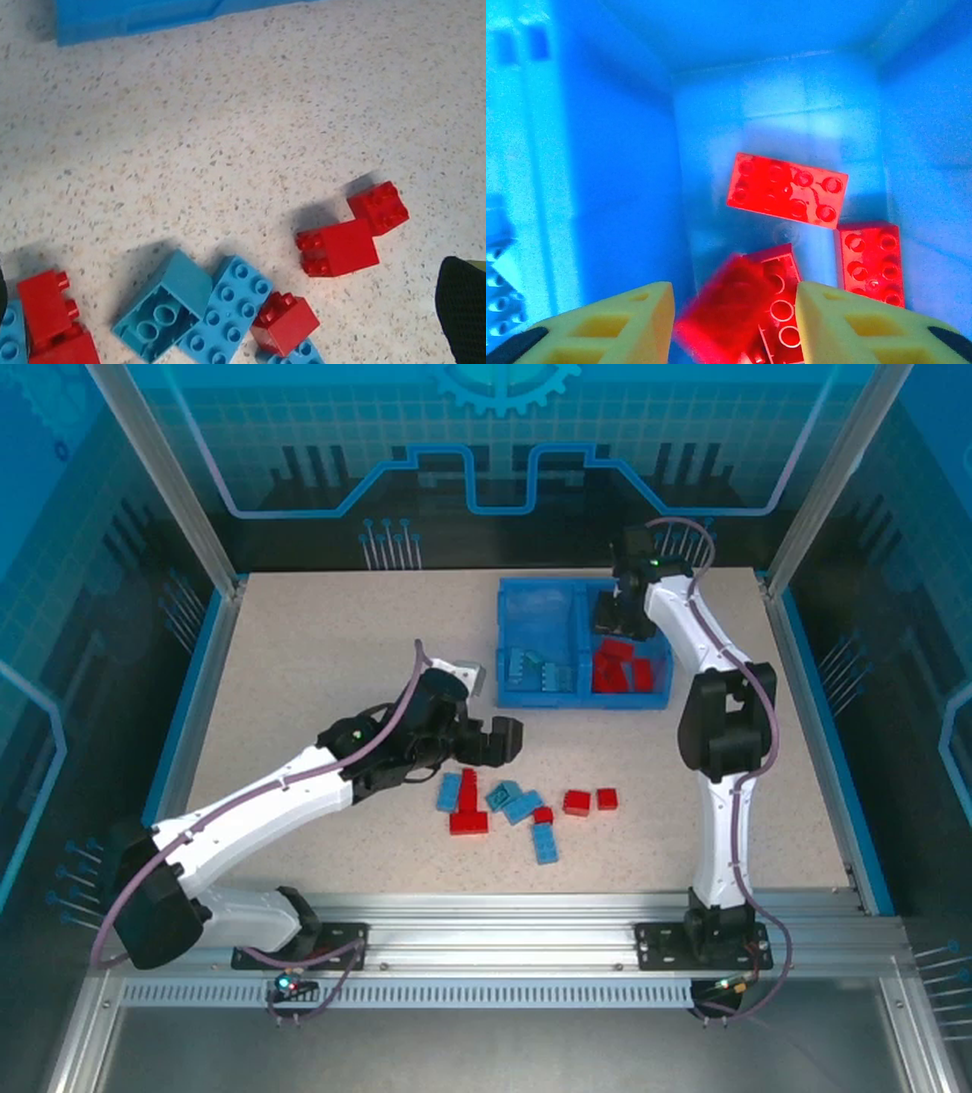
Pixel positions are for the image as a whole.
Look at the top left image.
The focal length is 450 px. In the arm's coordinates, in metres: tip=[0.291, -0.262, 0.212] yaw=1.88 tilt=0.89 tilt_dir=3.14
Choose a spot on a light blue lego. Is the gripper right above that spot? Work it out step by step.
Light blue lego: at (159, 312)
Going straight down, the gripper lands at: (101, 284)
Error right in the image ≈ 0.030 m
Error up in the image ≈ -0.014 m
Image right, in the arm's axes = (cos(yaw), sin(yaw)) = (cos(1.88), sin(1.88)) = (-0.304, 0.953)
Image up, in the arm's axes = (-sin(yaw), cos(yaw)) = (-0.953, -0.304)
Move = error right * image right + error up * image up = 0.030 * (-0.304, 0.953) + (-0.014) * (-0.953, -0.304) = (0.004, 0.033) m
New position = tip + move = (0.291, -0.262) + (0.004, 0.033) = (0.295, -0.229) m
Distance to move = sqrt(0.004^2 + 0.033^2) = 0.033 m
Lined up (within 0.02 m)? 0.033 >= 0.02, so no
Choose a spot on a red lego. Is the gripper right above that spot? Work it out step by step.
Red lego: at (340, 248)
Going straight down, the gripper lands at: (101, 284)
Error right in the image ≈ 0.146 m
Error up in the image ≈ 0.025 m
Image right, in the arm's axes = (cos(yaw), sin(yaw)) = (cos(1.88), sin(1.88)) = (-0.304, 0.953)
Image up, in the arm's axes = (-sin(yaw), cos(yaw)) = (-0.953, -0.304)
Move = error right * image right + error up * image up = 0.146 * (-0.304, 0.953) + 0.025 * (-0.953, -0.304) = (-0.068, 0.132) m
New position = tip + move = (0.291, -0.262) + (-0.068, 0.132) = (0.223, -0.130) m
Distance to move = sqrt((-0.068)^2 + 0.132^2) = 0.148 m
Lined up (within 0.02 m)? 0.148 >= 0.02, so no
